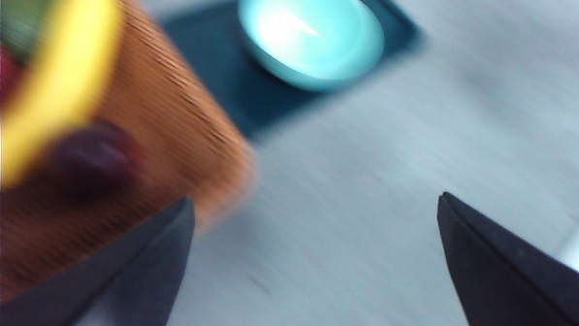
Input: Where does the basket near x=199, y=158 sit, left or right, with respect to the gripper?
Output: Left.
Input: Fingertips to the banana: how far?
Output: Roughly 10.5 inches.
Input: Would you say the dark tray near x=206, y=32 is less than 30 inches from the gripper's fingertips?
Output: Yes.
Input: Along the approach axis only, how far from the fingertips to the basket?
Output: Roughly 7.8 inches.
